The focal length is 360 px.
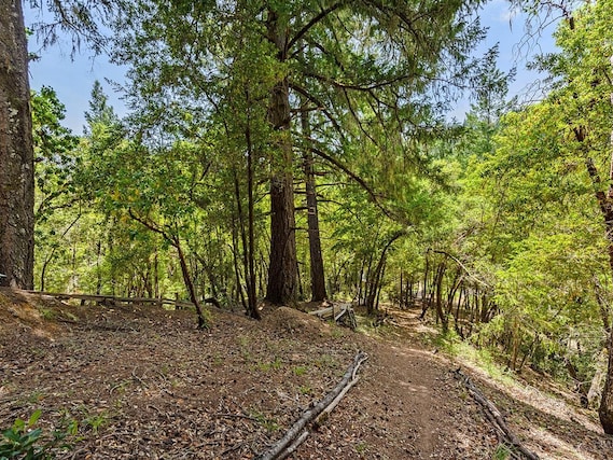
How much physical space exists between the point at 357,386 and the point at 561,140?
547 cm

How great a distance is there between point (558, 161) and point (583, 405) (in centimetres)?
792

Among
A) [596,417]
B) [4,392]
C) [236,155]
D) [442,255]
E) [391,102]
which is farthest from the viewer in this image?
[442,255]

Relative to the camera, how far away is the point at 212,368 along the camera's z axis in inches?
152

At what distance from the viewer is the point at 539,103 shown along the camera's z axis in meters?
6.75

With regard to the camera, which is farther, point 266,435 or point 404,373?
point 404,373

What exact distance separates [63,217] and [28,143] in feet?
28.5

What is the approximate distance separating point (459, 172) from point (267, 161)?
10.1 metres

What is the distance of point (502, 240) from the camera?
10545 mm

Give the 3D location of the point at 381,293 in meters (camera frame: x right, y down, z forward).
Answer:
(4.83, 4.09, 23.35)

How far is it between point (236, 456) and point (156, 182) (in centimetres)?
319

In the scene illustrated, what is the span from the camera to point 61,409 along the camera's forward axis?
96.9 inches

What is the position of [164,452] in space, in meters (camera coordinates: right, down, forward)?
(-0.94, 1.47, 2.33)

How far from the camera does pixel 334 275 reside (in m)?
21.4

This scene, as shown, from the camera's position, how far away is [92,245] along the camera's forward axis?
14.7m

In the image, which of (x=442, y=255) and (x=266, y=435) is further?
(x=442, y=255)

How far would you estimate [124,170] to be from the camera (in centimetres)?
436

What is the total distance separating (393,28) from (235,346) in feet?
17.3

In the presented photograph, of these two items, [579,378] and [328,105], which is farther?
[579,378]

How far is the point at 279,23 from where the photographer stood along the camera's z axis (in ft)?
19.6

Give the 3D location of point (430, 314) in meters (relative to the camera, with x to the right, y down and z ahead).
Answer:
(6.02, 4.09, 17.75)

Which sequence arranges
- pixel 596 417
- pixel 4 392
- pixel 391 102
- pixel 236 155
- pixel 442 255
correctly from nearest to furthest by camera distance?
pixel 4 392 → pixel 236 155 → pixel 391 102 → pixel 596 417 → pixel 442 255

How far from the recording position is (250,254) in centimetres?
600
